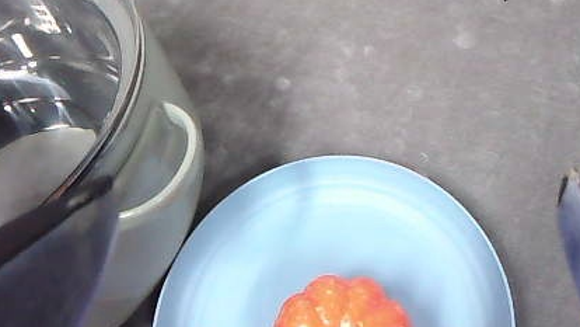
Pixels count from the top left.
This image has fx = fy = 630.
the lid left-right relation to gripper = left
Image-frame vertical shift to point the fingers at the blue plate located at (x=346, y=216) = down
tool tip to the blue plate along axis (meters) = 0.228
